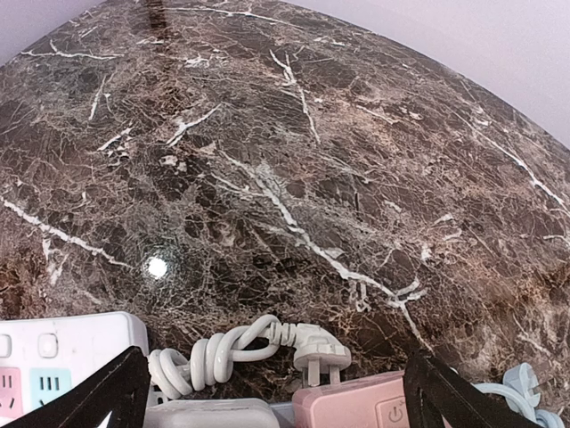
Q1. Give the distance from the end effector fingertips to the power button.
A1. Close to 1.8 inches.

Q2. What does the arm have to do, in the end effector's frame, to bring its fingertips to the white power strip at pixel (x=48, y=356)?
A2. It's 5.4 inches to the left, 1.9 inches down and 0.9 inches forward.

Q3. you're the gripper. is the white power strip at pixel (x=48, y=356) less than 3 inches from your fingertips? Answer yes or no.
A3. no

